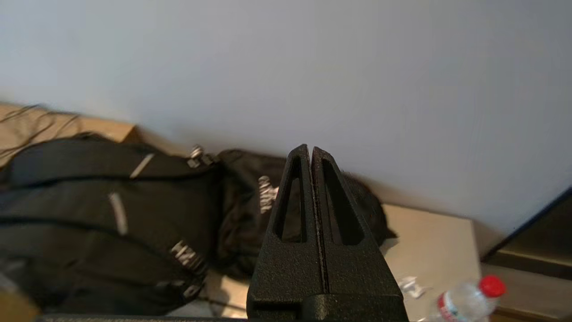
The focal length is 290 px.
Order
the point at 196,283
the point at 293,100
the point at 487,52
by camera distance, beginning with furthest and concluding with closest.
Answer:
the point at 293,100 > the point at 196,283 > the point at 487,52

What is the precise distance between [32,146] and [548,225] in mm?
1183

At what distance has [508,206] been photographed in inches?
26.49

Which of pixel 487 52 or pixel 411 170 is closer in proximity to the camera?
pixel 487 52

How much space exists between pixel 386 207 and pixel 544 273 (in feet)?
1.773

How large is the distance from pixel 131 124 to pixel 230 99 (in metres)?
0.330

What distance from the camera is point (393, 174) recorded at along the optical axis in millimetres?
680

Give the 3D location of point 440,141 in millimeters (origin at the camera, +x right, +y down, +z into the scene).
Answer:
(307, -47, 575)

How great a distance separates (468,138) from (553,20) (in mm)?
223

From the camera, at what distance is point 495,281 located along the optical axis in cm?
44.3

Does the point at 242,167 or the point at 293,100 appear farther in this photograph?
the point at 242,167

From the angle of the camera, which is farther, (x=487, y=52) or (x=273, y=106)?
(x=273, y=106)

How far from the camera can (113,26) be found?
54.9 centimetres

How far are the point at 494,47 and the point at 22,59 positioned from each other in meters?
0.964

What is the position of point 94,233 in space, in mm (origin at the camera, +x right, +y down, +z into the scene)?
(-323, 114, 487)

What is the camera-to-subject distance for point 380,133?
0.596 m

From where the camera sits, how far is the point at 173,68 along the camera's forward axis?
1.941ft

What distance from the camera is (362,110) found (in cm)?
56.2

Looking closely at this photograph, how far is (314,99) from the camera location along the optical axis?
56.7cm

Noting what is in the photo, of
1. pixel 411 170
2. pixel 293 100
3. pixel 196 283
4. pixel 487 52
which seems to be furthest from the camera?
pixel 411 170

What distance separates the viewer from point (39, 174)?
52.9cm

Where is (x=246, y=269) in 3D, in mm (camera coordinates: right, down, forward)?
(-83, 218, 608)

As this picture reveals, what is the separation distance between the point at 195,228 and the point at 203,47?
1.124 feet
